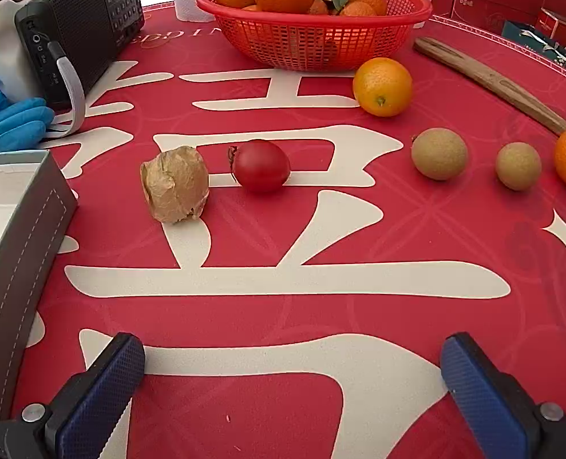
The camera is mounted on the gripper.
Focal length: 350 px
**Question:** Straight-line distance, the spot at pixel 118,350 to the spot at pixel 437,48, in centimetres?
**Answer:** 28.9

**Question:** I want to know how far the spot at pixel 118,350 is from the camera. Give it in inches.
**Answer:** 3.6

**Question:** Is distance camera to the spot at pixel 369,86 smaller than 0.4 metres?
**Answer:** yes

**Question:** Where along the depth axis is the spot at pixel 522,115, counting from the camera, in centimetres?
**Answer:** 19.7

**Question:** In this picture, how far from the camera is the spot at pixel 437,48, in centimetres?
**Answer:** 23.6

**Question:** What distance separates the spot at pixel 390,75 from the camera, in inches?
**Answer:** 6.4

